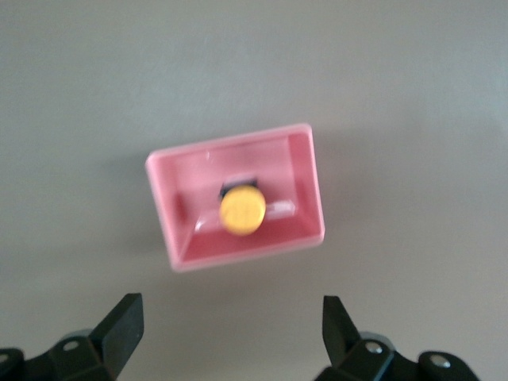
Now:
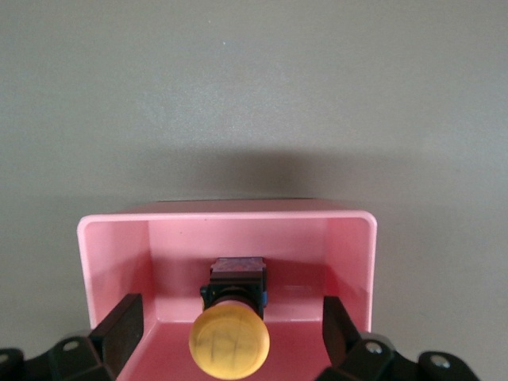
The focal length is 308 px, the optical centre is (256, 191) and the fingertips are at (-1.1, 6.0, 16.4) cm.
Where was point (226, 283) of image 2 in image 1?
[235, 184]
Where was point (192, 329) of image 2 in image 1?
[221, 205]
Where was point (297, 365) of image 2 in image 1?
[284, 233]
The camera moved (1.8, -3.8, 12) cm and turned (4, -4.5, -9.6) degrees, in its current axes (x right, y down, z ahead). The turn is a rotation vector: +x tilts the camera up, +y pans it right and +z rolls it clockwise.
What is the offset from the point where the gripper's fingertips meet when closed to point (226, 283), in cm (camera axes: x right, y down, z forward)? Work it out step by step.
In image 1: (235, 184)
Lens distortion: small
Without the rotation = (235, 184) rotated by (-4, 4.5, 9.6) degrees = (259, 204)
Shift in y = 204 - 283 = -79 px
Pixels from centre = 204 - 191 = 13 px
Depth = (focal length · move down - pixels from centre · move ahead) / shift = (308 · (-3.8) - 13 · 12) / (-79) = (-1170.4 - 156) / (-79) = -1326.4 / (-79) = 16.8 cm
Right of the camera = (x - centre x) · depth / focal length = (226 - 256) · 16.8 / 308 = -1.6 cm
Down from the camera = (y - centre y) · depth / focal length = (283 - 191) · 16.8 / 308 = 5.0 cm
Offset = (right, down, depth) - fingertips = (-1.6, 5.0, 16.8) - (-1.1, 6.0, 16.4) = (-0.5, -1.0, 0.4) cm
Is that point where the fingertips would close? maybe
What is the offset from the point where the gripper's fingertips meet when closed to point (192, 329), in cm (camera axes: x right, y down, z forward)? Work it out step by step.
In image 1: (221, 205)
Lens distortion: small
Without the rotation = (221, 205) rotated by (-4, 4.5, 9.6) degrees = (241, 222)
Shift in y = 222 - 329 = -107 px
Pixels from centre = 222 - 191 = 31 px
Depth = (focal length · move down - pixels from centre · move ahead) / shift = (308 · (-3.8) - 31 · 12) / (-107) = (-1170.4 - 372) / (-107) = -1542.4 / (-107) = 14.4 cm
Right of the camera = (x - centre x) · depth / focal length = (192 - 256) · 14.4 / 308 = -3.0 cm
Down from the camera = (y - centre y) · depth / focal length = (329 - 191) · 14.4 / 308 = 6.5 cm
Offset = (right, down, depth) - fingertips = (-3.0, 6.5, 14.4) - (-1.1, 6.0, 16.4) = (-1.9, 0.5, -2.0) cm
Is that point where the fingertips would close? yes
